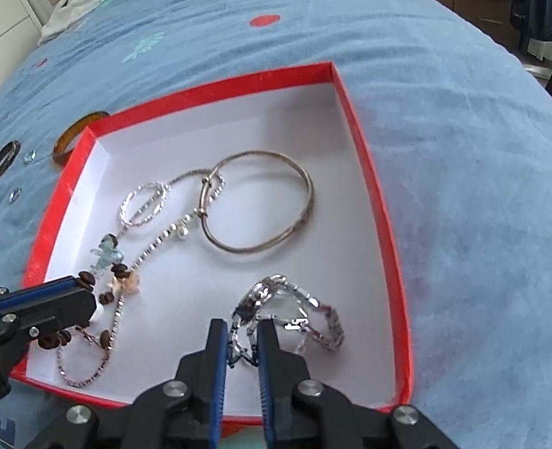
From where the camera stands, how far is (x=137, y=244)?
18.7 centimetres

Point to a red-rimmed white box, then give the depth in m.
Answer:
[369,188], 0.144 m

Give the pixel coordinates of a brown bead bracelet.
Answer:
(111,295)

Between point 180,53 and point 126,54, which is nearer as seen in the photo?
point 180,53

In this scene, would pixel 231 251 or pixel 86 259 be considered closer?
pixel 231 251

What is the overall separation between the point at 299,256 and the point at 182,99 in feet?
0.476

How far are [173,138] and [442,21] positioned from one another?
1.261ft

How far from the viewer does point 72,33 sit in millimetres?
772

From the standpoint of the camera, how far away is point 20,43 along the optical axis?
1.148 meters

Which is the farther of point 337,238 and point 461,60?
point 461,60

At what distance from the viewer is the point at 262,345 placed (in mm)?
99

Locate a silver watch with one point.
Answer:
(288, 306)

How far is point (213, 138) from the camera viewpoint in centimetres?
22.5

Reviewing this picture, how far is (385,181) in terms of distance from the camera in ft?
0.562

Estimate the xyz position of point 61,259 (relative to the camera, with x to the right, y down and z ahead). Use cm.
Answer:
(-14.7, 2.2, 17.9)

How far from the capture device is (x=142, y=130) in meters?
0.230

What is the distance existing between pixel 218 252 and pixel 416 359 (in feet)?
0.382

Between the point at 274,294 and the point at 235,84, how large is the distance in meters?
0.153

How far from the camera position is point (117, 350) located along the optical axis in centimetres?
15.0

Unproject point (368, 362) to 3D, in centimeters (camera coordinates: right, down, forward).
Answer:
(4.1, 5.9, 12.3)
